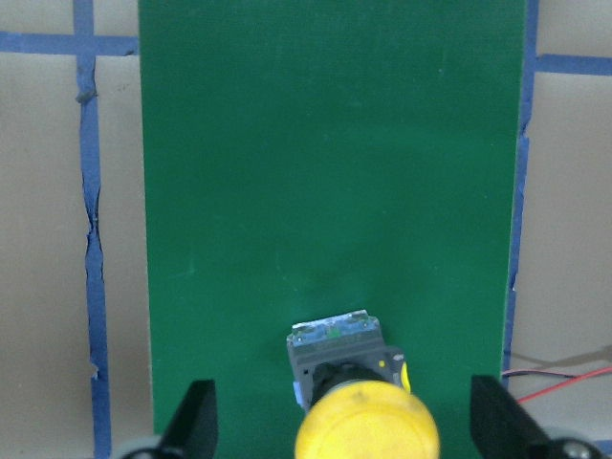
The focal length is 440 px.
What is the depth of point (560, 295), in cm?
26.5
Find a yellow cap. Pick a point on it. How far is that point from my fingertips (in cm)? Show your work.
Where the fingertips would meet: at (340, 389), depth ≈ 16.0 cm
Yellow cap: at (370, 420), depth ≈ 13.8 cm
Ahead = object depth - fingertip depth = 13.8 - 16.0 = -2.2 cm
Right of the fingertips ≈ 0.8 cm
Down from the fingertips ≈ 0.2 cm
Straight-line distance = sqrt(ahead^2 + right^2 + down^2) = sqrt((-2.2)^2 + 0.8^2 + 0.2^2) = 2.3 cm
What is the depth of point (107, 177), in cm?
24.0
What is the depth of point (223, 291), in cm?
17.9
